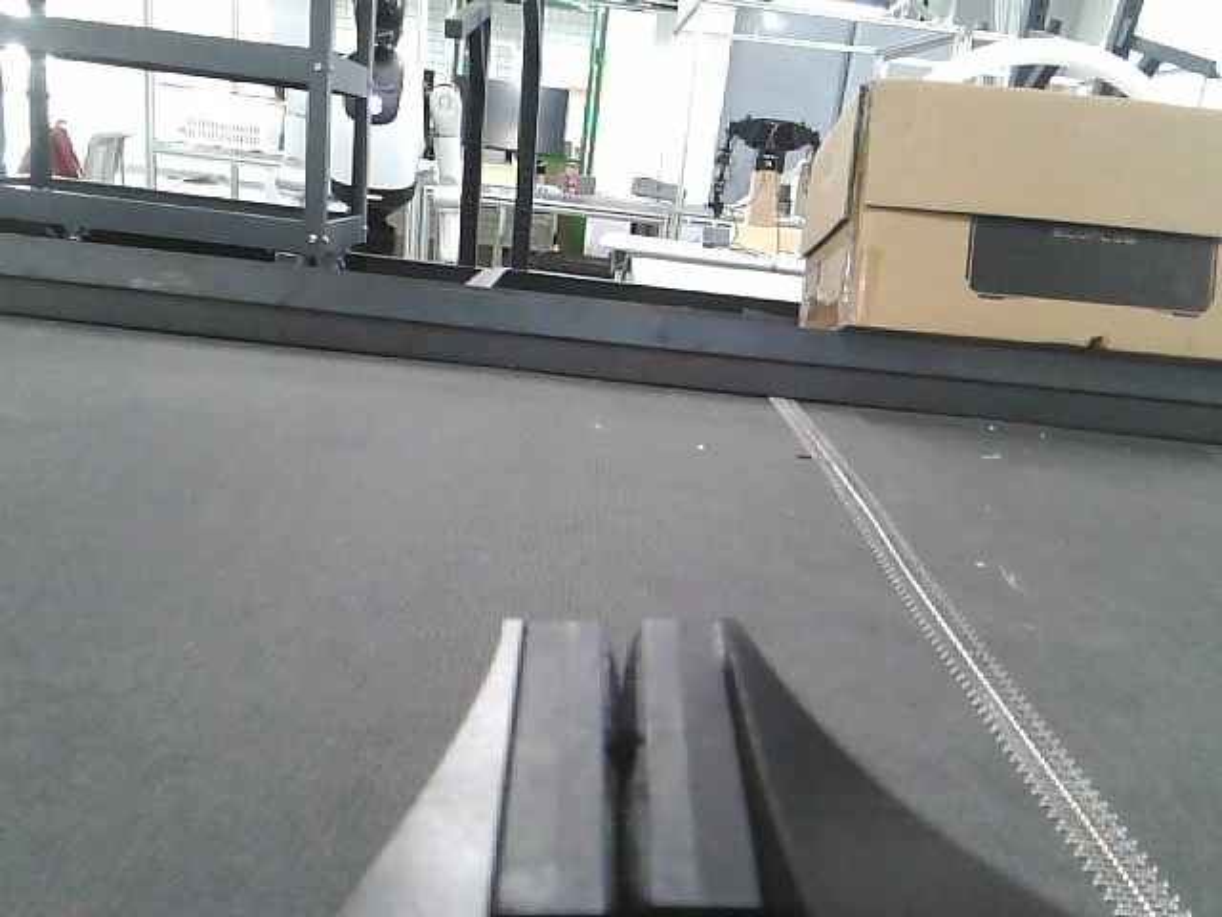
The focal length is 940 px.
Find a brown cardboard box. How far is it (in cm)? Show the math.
Location: (978, 211)
Edges: (1008, 338), (1028, 90)
Apparent size = √((1028 − 1008)² + (338 − 90)²) = 249 px
Physical size ≈ 23.6 cm
Distance = focal length × physical size / apparent size = 940 × 23.6 / 249 = 89.1 cm
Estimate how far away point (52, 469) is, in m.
0.593
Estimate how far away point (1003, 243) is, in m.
0.912
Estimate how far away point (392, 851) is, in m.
0.075
